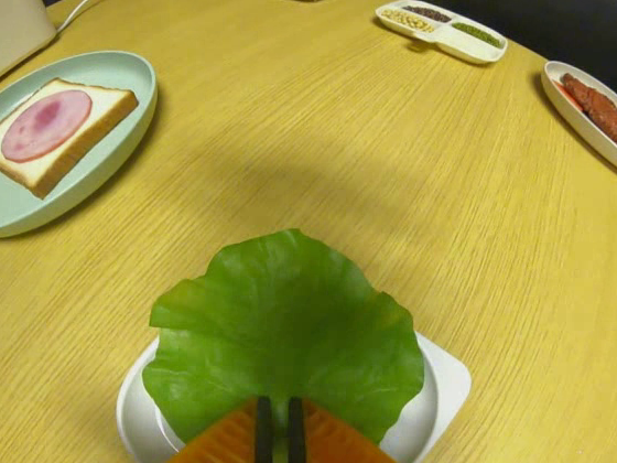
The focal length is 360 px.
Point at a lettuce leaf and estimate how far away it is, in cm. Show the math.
Position in the image: (278, 326)
Endpoints: (160, 334), (415, 336)
Apparent size = √((415 − 160)² + (336 − 334)²) = 255 px
Real size ≈ 10.8 cm
Distance = focal length × real size ÷ apparent size = 360 × 10.8 ÷ 255 = 15.2 cm
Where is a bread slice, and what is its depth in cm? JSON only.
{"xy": [38, 172], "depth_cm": 18.7}
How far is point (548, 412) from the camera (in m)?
0.149
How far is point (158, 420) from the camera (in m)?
0.147
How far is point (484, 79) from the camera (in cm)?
28.0
